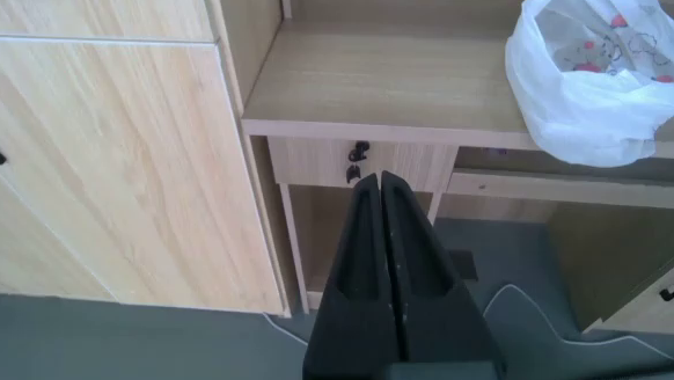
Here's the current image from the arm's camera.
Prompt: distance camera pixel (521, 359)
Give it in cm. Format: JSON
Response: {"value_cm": 91.6}

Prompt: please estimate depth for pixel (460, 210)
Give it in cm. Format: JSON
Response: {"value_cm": 116.4}

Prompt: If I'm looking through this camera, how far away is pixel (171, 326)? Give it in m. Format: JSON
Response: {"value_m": 0.965}

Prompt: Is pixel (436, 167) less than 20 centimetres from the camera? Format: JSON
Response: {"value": false}

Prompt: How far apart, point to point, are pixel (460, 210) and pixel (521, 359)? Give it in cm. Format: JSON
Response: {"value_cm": 44.5}

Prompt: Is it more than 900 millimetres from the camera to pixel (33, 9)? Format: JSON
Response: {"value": false}

